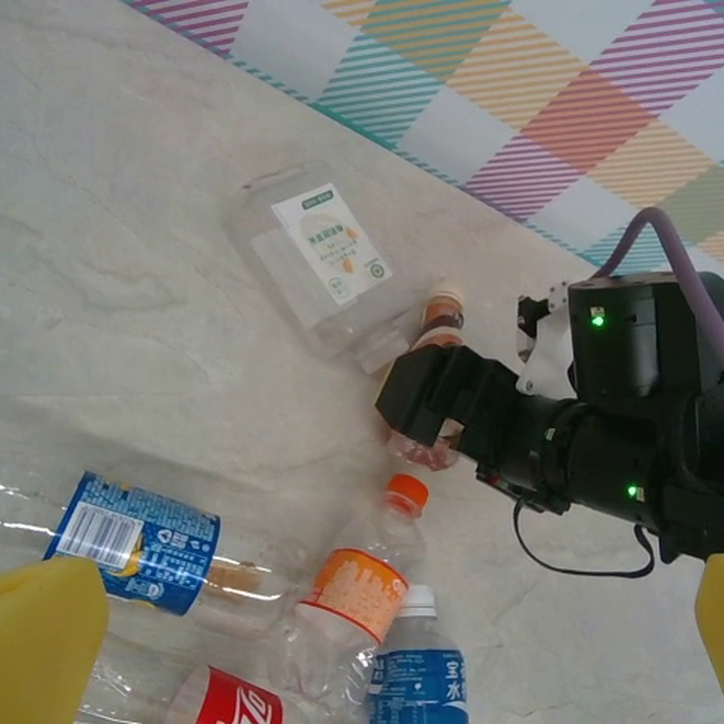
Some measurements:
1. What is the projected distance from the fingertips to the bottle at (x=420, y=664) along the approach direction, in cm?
17.4 centimetres
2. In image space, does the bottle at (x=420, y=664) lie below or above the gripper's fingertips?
below
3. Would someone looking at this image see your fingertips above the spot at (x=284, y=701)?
yes
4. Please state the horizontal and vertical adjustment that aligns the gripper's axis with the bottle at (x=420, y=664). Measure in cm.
1.5 centimetres right, then 25.0 centimetres down
